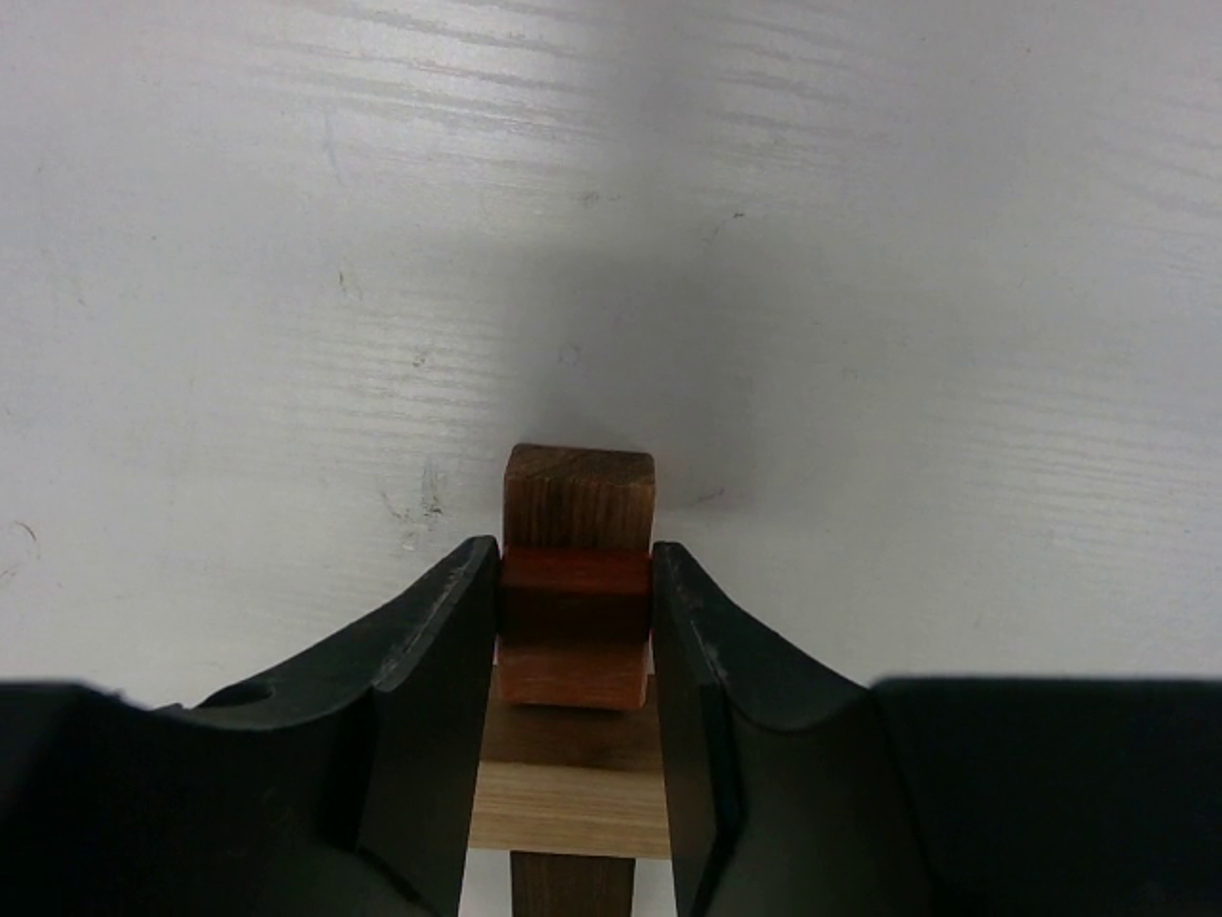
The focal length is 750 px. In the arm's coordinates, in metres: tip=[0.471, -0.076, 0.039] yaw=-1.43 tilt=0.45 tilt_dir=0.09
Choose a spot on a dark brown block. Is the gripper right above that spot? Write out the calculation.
Dark brown block: at (579, 497)
Where the gripper would land: (575, 555)
Error right in the image ≈ 0.001 m
Error up in the image ≈ 0.013 m
Image right, in the arm's axes = (cos(yaw), sin(yaw)) = (cos(-1.43), sin(-1.43)) = (0.140, -0.990)
Image up, in the arm's axes = (-sin(yaw), cos(yaw)) = (0.990, 0.140)
Move = error right × image right + error up × image up = 0.001 × (0.140, -0.990) + 0.013 × (0.990, 0.140) = (0.013, 0.001) m
Target = tip + move = (0.471, -0.076) + (0.013, 0.001) = (0.484, -0.075) m
Distance to move = √(0.013² + 0.001²) = 0.013 m
Lined up (within 0.02 m)? 0.013 < 0.02, so yes
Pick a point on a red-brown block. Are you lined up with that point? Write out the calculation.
Red-brown block: at (571, 604)
Where the gripper would land: (575, 555)
Error right in the image ≈ -0.001 m
Error up in the image ≈ -0.004 m
Image right, in the arm's axes = (cos(yaw), sin(yaw)) = (cos(-1.43), sin(-1.43)) = (0.140, -0.990)
Image up, in the arm's axes = (-sin(yaw), cos(yaw)) = (0.990, 0.140)
Move = error right × image right + error up × image up = -0.001 × (0.140, -0.990) + (-0.004) × (0.990, 0.140) = (-0.004, 0.000) m
Target = tip + move = (0.471, -0.076) + (-0.004, 0.000) = (0.467, -0.076) m
Distance to move = √((-0.004)² + 0.000²) = 0.004 m
Lined up (within 0.02 m)? 0.004 < 0.02, so yes
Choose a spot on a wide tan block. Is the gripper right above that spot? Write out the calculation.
Wide tan block: at (569, 788)
Where the gripper would land: (575, 555)
Error right in the image ≈ -0.002 m
Error up in the image ≈ -0.048 m
Image right, in the arm's axes = (cos(yaw), sin(yaw)) = (cos(-1.43), sin(-1.43)) = (0.140, -0.990)
Image up, in the arm's axes = (-sin(yaw), cos(yaw)) = (0.990, 0.140)
Move = error right × image right + error up × image up = -0.002 × (0.140, -0.990) + (-0.048) × (0.990, 0.140) = (-0.048, -0.005) m
Target = tip + move = (0.471, -0.076) + (-0.048, -0.005) = (0.423, -0.081) m
Distance to move = √((-0.048)² + (-0.005)²) = 0.048 m
Lined up (within 0.02 m)? 0.048 ≥ 0.02, so no
